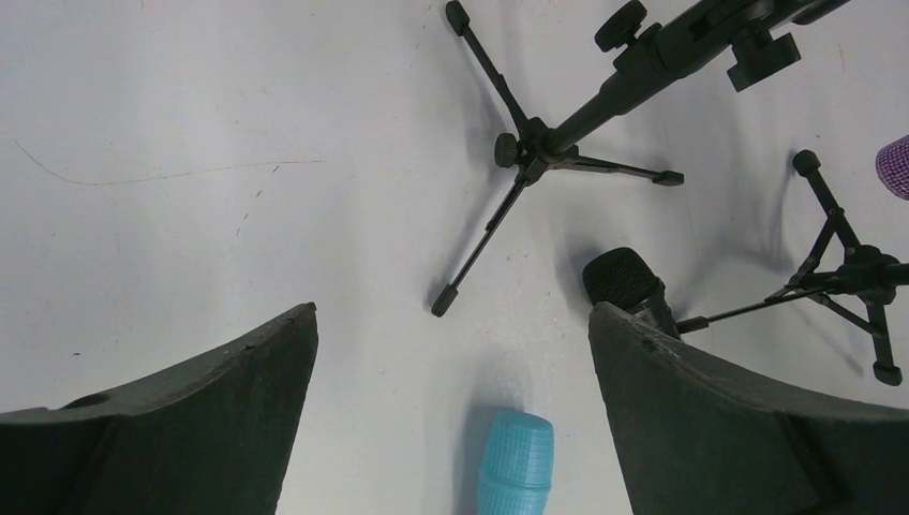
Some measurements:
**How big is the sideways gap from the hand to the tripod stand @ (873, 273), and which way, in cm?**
27.7 cm to the right

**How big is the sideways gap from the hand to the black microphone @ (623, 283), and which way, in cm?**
10.7 cm to the right

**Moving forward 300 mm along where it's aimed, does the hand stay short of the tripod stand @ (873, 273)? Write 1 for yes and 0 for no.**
0

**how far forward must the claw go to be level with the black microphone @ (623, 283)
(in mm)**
About 95 mm

